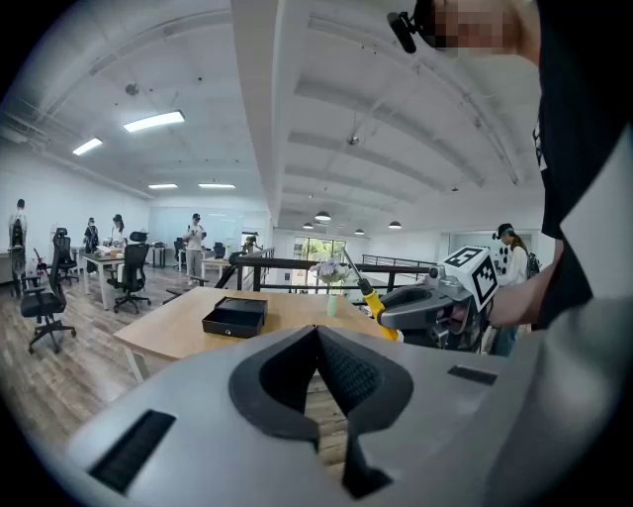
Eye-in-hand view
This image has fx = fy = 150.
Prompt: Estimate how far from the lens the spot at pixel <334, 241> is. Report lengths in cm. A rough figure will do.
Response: Roughly 697 cm from the viewpoint.

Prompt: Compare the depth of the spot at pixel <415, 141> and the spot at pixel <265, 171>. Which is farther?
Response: My answer is the spot at pixel <415, 141>.

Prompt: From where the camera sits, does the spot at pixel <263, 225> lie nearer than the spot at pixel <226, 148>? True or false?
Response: False.

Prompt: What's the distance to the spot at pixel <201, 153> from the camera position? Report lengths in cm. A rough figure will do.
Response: Close to 330 cm.

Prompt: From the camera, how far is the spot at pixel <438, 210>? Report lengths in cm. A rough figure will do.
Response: Somewhere near 487 cm.

